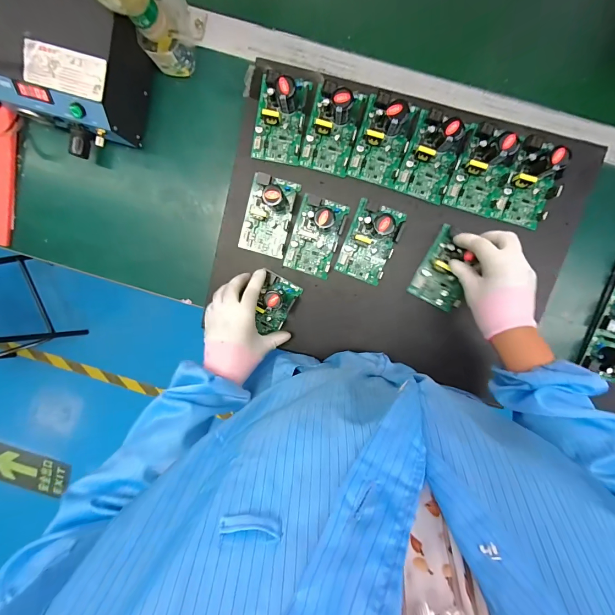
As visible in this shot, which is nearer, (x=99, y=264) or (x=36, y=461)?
(x=99, y=264)

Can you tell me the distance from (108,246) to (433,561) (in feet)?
2.070

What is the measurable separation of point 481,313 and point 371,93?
329 millimetres

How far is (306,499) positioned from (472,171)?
0.460 m

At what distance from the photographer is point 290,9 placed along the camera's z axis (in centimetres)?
50.6

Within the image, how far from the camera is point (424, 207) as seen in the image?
0.468 metres

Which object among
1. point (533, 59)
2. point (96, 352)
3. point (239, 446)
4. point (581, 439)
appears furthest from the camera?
point (96, 352)

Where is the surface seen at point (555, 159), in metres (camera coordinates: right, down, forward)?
(0.310, -0.185, 0.410)

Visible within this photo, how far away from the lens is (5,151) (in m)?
0.530

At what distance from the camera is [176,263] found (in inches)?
22.59

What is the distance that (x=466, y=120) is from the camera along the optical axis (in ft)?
1.448

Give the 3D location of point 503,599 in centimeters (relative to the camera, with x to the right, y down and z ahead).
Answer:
(8.5, 12.7, 13.4)

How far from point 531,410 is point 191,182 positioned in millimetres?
575

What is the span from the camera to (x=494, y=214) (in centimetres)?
46.0

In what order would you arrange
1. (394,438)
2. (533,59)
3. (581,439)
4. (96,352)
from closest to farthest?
(394,438)
(581,439)
(533,59)
(96,352)

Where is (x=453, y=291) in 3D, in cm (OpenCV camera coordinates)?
(21.5, -2.3, 47.4)

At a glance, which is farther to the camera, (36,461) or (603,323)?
(36,461)

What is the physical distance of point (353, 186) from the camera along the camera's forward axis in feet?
1.556

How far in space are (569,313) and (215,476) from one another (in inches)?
23.45

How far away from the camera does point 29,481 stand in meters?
1.466

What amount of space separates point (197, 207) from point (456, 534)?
54.6 centimetres

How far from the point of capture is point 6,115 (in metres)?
0.521

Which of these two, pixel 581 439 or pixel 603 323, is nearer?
pixel 581 439
